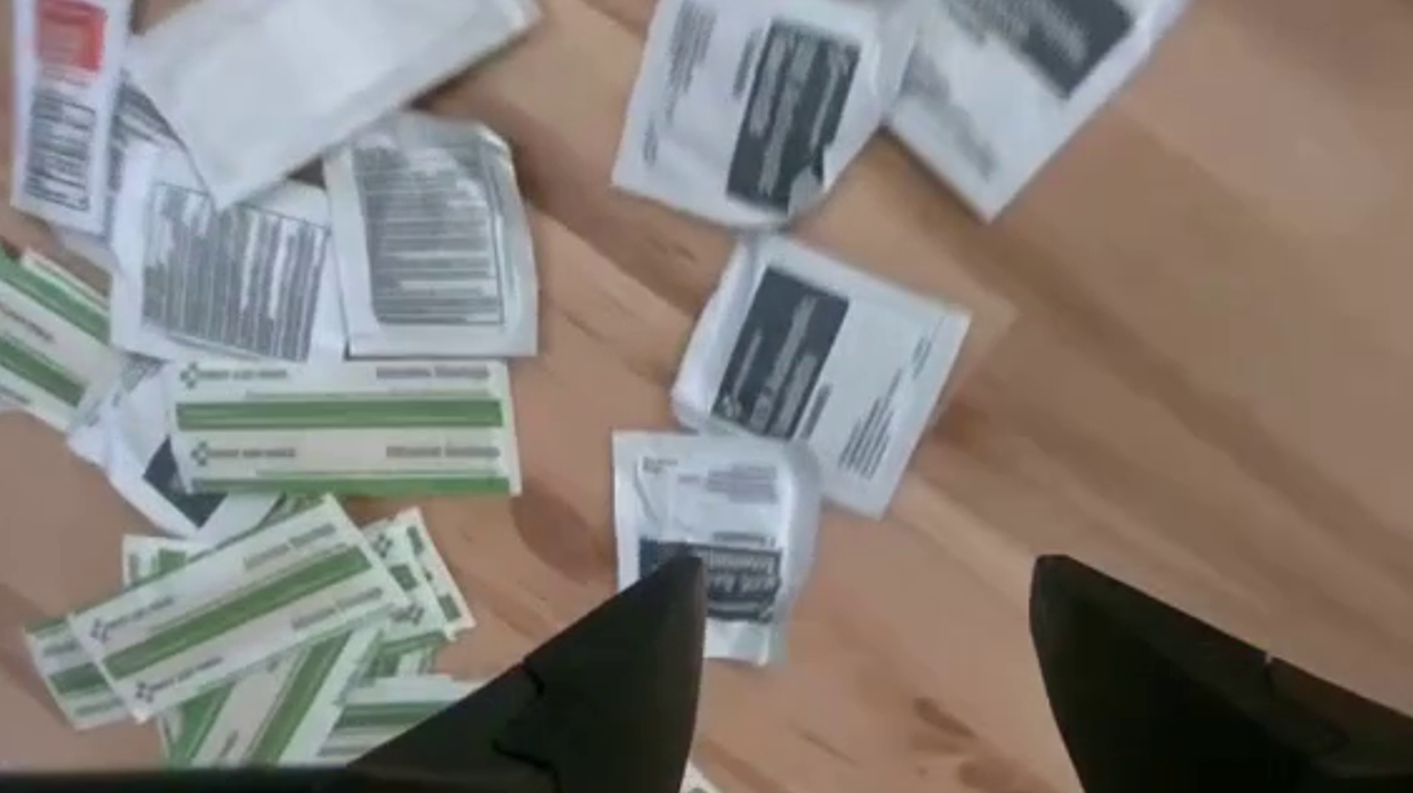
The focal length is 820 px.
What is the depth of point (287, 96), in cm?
18.5
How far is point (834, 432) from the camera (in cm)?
18.8
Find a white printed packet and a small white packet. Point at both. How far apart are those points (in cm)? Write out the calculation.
White printed packet: pixel (427, 212), depth ≈ 18.7 cm
Small white packet: pixel (719, 495), depth ≈ 19.4 cm
Difference across the image ≈ 9.4 cm
Depth difference = 19.4 − 18.7 = 0.7 cm
Straight-line distance = √(difference across the image² + depth difference²) = √(9.4² + 0.7²) = 9.4 cm
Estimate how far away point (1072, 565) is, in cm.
10.2
